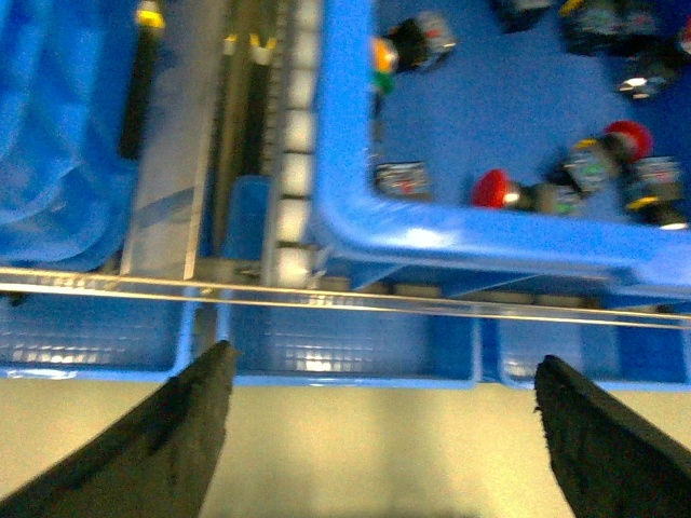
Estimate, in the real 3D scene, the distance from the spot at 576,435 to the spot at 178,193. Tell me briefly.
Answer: Roughly 226 millimetres.
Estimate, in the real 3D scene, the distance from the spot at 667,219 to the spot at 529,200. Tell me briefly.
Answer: Roughly 120 millimetres.
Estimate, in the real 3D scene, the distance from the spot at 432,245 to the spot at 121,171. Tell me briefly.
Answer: Roughly 185 millimetres.
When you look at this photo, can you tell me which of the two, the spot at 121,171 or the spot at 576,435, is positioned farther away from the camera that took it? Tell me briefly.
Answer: The spot at 121,171 is further away.
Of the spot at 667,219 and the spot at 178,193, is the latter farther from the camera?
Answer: no
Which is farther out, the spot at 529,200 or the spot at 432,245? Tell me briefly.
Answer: It's the spot at 529,200.
